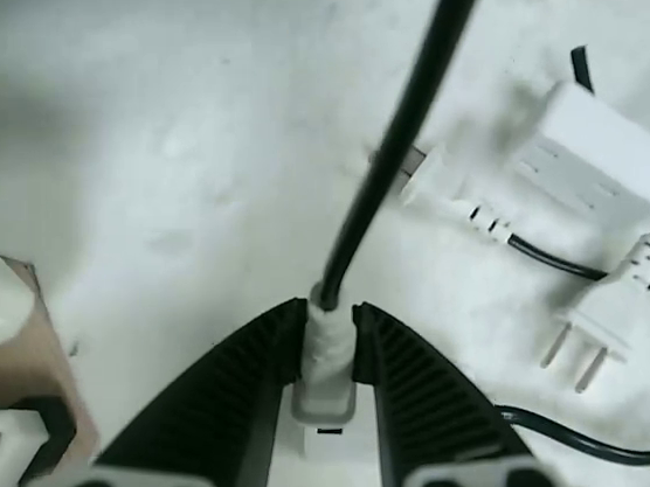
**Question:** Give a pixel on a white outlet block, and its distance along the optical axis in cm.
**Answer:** (608,146), 16 centimeters

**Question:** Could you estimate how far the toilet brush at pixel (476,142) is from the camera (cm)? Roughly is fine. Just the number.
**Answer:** Can't see any toilet brush.

